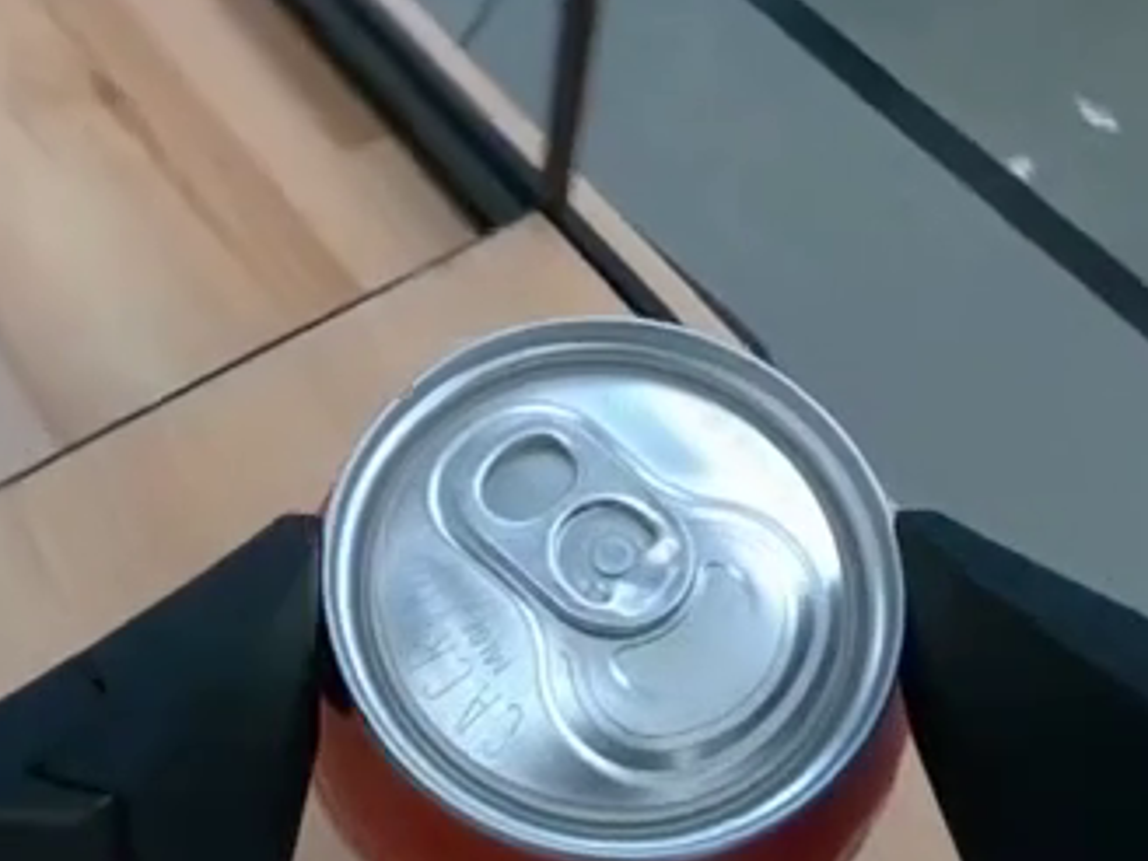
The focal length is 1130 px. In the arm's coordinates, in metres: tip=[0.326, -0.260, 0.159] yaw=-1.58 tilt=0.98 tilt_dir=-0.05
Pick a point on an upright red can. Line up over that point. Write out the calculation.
Upright red can: pixel (610, 645)
Going straight down, the gripper lands at: (627, 552)
Offset right in the picture ≈ -0.003 m
Offset up in the picture ≈ -0.009 m
Picture right, in the arm's axes = (cos(yaw), sin(yaw)) = (cos(-1.58), sin(-1.58)) = (-0.009, -1.000)
Picture up, in the arm's axes = (-sin(yaw), cos(yaw)) = (1.000, -0.009)
Move = offset right × picture right + offset up × picture up = -0.003 × (-0.009, -1.000) + (-0.009) × (1.000, -0.009) = (-0.009, 0.003) m
Goal = tip + move = (0.326, -0.260) + (-0.009, 0.003) = (0.317, -0.257) m
Length of the move = √((-0.009)² + 0.003²) = 0.009 m
Lined up before moving (within 0.02 m)? 0.009 < 0.02, so yes
